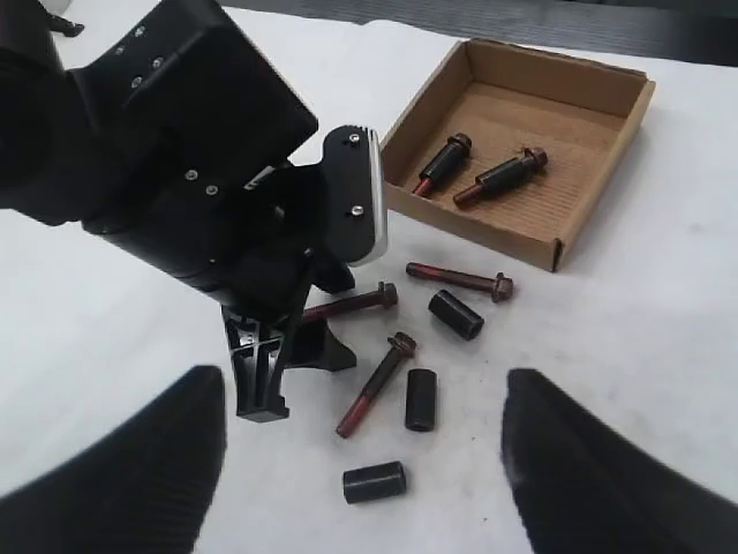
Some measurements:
From the image, the width of the cardboard box at x=542, y=128 is estimated at 6.1in.
The camera's distance to the cardboard box at x=542, y=128 comes out to 17.5in.
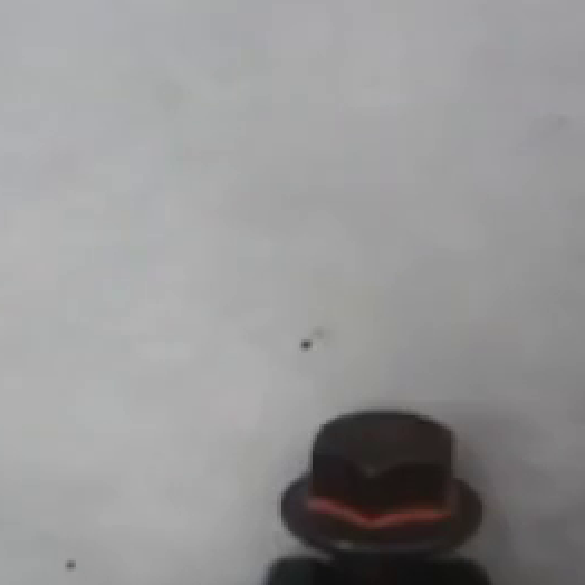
From the image, the width of the dark reddish bolt at x=380, y=481 is estimated at 0.7in.
The camera's distance to the dark reddish bolt at x=380, y=481 comes out to 4.2in.
